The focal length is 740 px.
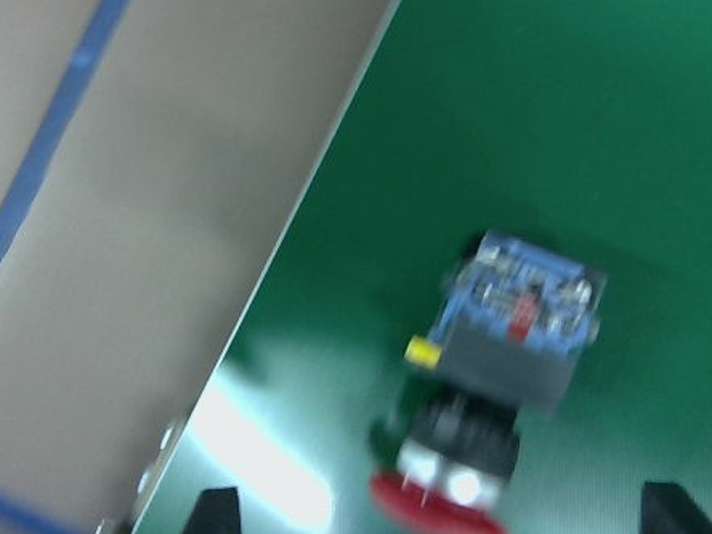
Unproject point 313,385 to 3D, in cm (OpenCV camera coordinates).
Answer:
(-1.2, 3.3, 20.8)

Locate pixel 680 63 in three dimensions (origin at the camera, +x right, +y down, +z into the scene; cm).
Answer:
(9.1, -5.7, 20.4)

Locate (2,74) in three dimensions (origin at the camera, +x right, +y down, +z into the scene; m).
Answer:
(-0.131, -0.071, 0.277)

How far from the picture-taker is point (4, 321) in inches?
11.06

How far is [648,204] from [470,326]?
61mm

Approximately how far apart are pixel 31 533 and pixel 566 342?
212 mm

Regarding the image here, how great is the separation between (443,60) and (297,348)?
90 millimetres

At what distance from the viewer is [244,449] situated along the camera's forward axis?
0.687 ft

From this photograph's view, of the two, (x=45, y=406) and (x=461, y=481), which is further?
(x=45, y=406)

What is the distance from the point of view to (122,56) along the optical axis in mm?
276

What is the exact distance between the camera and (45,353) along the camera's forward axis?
28.1 cm

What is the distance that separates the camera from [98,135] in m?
0.278

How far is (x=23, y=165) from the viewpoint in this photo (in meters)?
0.279

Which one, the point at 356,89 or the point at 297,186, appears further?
the point at 297,186

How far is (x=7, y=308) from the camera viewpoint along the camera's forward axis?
28.1cm

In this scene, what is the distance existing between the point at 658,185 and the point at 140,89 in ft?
0.606

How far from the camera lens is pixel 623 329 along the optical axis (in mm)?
205

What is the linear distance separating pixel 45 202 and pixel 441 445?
17.6 centimetres

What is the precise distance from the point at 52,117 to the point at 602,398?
215 millimetres

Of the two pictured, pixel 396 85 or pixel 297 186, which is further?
pixel 297 186

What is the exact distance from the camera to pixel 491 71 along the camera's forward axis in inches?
8.06
